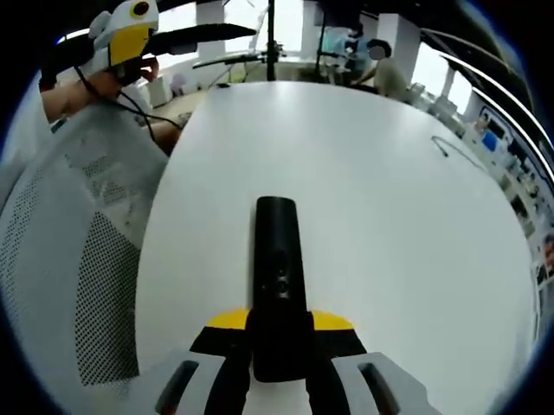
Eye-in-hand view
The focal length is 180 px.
depth of the surface at <123, 172> (centimeters): 15.6
the surface at <336, 93> depth estimate (centimeters): 47.5
which farther the surface at <293, 156> or the surface at <148, 255>: surface at <293, 156>
the surface at <252, 147> depth (centimeters): 24.6
distance the surface at <293, 156> to the surface at <148, 255> (centimeters): 21.2
